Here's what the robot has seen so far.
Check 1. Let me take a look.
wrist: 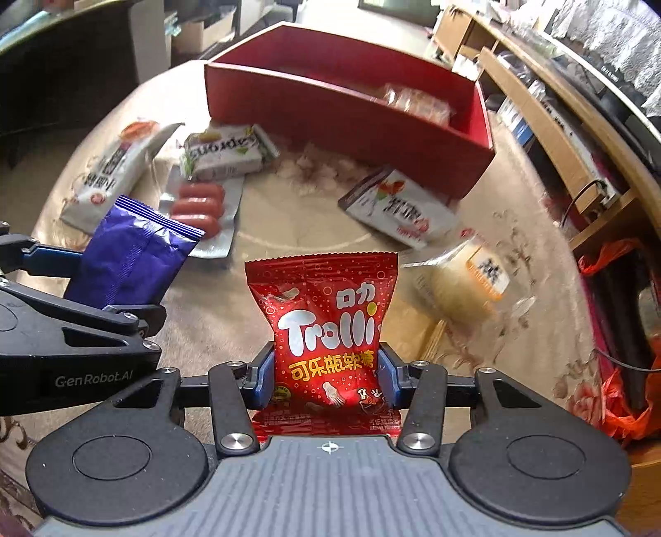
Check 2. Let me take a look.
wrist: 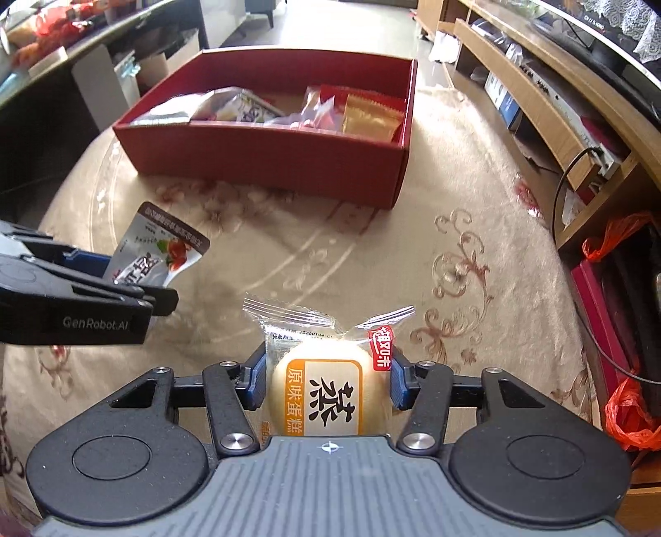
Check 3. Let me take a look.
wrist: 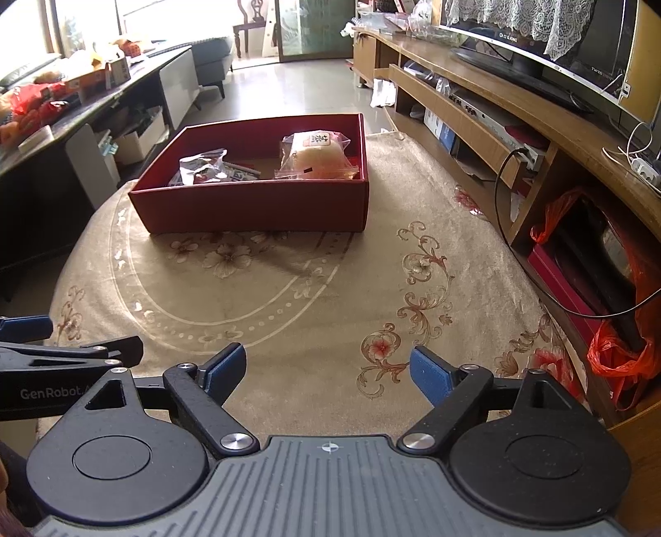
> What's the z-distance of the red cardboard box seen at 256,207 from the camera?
0.311 meters.
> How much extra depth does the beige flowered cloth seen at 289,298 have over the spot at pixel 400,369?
0.045 meters.
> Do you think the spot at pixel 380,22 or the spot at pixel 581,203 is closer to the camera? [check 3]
The spot at pixel 581,203.
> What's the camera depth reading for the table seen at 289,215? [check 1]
0.236 meters.
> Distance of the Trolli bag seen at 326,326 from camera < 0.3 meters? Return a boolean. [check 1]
True
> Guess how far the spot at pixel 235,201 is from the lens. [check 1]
0.227 meters.
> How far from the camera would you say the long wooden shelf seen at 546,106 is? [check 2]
0.335 meters.
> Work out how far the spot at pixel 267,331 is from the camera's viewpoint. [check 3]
0.266 meters.
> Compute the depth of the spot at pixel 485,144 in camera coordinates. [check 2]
0.296 meters.
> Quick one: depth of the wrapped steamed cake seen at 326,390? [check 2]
0.104 meters.
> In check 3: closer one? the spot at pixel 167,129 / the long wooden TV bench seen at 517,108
The long wooden TV bench seen at 517,108.
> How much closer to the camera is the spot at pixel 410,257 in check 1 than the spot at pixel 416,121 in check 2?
0.073 meters.
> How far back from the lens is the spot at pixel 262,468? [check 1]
0.049 meters.
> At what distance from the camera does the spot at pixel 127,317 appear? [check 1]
0.104 meters.
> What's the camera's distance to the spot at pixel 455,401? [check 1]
0.085 meters.
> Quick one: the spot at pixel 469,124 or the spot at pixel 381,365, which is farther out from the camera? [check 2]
The spot at pixel 469,124.
